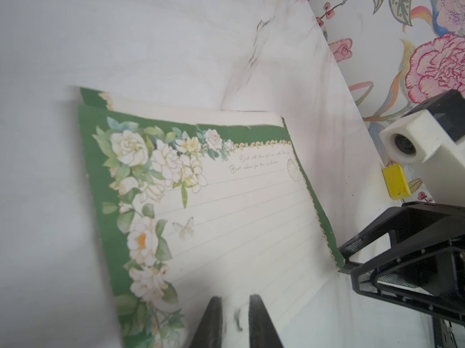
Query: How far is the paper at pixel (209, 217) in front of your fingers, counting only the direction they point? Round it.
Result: 0.03 meters
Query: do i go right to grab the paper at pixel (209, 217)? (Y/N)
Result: N
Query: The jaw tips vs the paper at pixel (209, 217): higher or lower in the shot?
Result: lower
